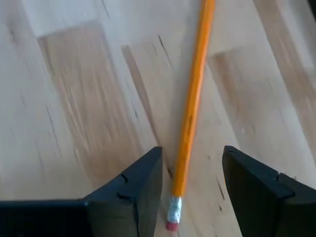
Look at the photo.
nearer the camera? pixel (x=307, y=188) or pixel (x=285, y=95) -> Closer: pixel (x=307, y=188)
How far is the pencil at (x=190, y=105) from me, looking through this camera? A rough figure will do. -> Roughly 125 millimeters.
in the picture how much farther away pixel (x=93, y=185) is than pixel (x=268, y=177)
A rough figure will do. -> Just about 55 millimeters.
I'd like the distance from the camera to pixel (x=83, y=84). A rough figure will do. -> That's 127 millimeters.
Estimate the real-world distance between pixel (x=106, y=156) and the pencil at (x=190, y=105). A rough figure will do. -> Estimated: 57 millimeters.
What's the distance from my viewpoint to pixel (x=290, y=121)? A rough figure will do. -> Depth: 128 millimeters.
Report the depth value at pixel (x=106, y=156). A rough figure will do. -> Pixel (x=106, y=156) sits about 126 millimeters away.
